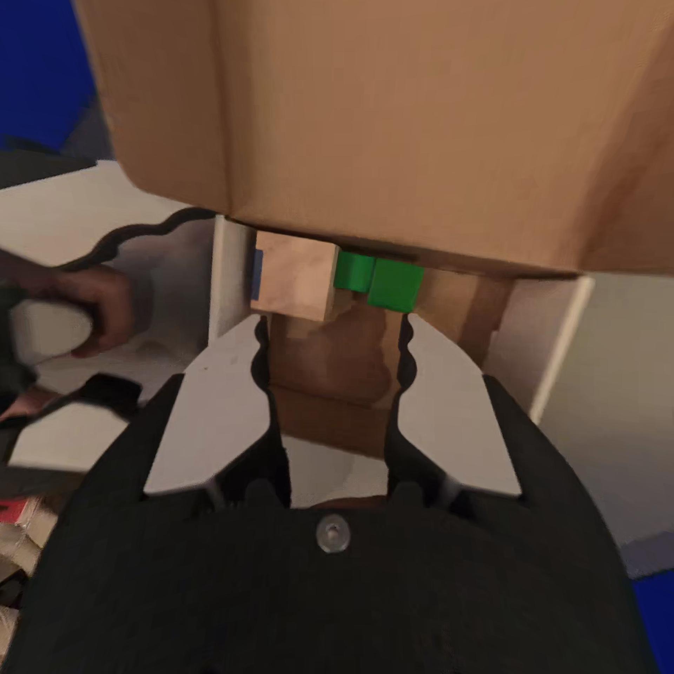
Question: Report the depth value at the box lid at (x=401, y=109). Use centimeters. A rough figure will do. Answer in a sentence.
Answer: The z-distance from the camera to the box lid at (x=401, y=109) is 10 cm.

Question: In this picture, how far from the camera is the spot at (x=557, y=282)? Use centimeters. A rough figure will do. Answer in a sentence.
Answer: Measured from the camera, the spot at (x=557, y=282) is 13 cm away.

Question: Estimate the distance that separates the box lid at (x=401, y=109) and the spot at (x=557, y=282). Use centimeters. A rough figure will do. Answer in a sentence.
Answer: The spot at (x=557, y=282) lies at a distance from the box lid at (x=401, y=109) of about 10 cm.

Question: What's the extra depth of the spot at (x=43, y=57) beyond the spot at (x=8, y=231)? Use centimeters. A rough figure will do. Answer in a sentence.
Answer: Relative to the spot at (x=8, y=231), the spot at (x=43, y=57) is further back by 5 cm.

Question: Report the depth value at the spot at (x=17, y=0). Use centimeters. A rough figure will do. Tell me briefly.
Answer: The spot at (x=17, y=0) is at a depth of 12 cm.

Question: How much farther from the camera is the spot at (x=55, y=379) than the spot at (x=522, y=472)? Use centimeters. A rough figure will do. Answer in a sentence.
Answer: Relative to the spot at (x=522, y=472), the spot at (x=55, y=379) is further back by 16 cm.

